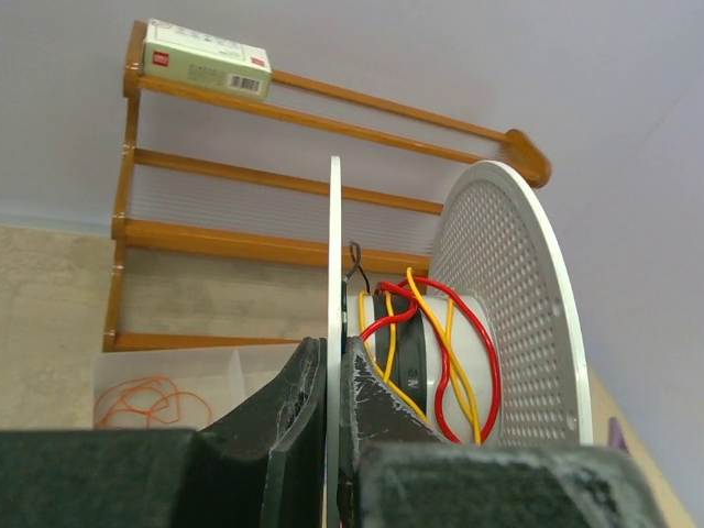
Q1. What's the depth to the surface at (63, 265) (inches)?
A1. 23.5 in.

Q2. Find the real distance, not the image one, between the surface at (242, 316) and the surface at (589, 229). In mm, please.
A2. 680 mm.

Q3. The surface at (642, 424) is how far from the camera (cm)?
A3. 77.2 cm.

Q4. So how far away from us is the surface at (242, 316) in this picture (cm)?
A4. 64.1 cm.

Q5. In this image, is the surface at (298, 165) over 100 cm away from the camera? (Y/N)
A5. N.

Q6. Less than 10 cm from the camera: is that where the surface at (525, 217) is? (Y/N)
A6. N.

